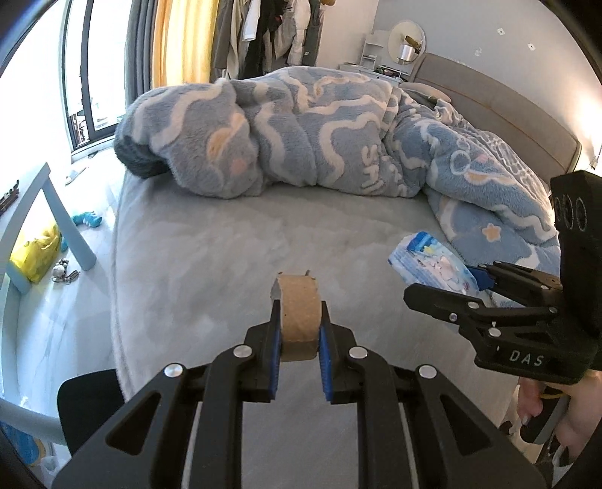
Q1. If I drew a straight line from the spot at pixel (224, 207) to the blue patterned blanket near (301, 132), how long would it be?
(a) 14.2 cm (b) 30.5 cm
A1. a

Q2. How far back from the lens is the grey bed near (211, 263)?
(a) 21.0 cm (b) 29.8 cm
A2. a

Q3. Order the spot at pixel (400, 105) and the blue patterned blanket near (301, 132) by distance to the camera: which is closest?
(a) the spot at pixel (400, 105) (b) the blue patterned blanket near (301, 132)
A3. b

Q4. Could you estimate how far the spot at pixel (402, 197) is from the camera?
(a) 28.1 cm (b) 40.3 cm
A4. b

